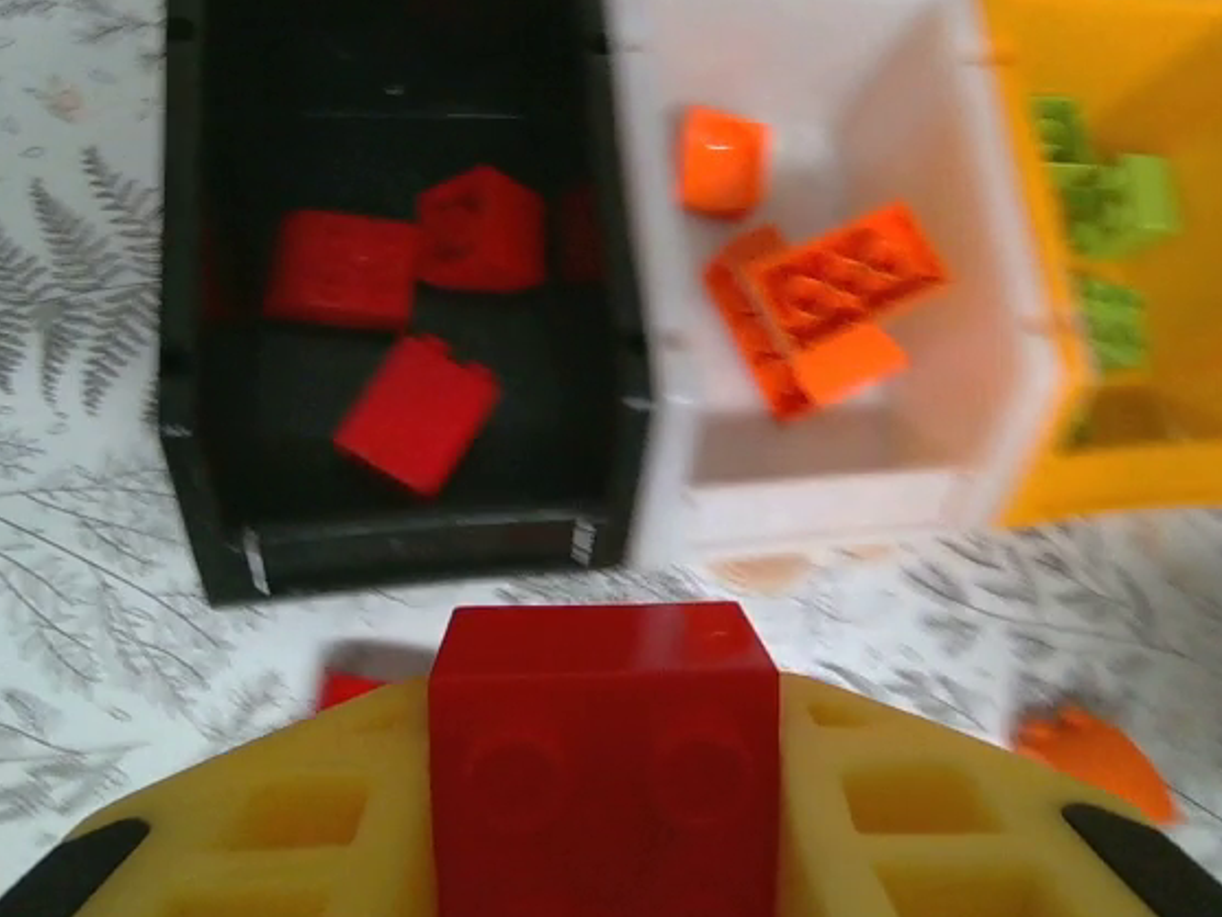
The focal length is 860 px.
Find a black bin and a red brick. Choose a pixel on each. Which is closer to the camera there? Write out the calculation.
Black bin: pixel (187, 317), depth ≈ 20.1 cm
Red brick: pixel (602, 736), depth ≈ 7.3 cm
Comparison: 7.3 < 20.1
Answer: red brick
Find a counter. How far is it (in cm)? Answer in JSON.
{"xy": [9, 514], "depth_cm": 25.5}
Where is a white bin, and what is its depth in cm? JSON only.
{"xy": [821, 503], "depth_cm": 26.0}
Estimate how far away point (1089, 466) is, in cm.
27.8
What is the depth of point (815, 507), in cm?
26.0
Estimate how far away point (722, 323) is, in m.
0.310
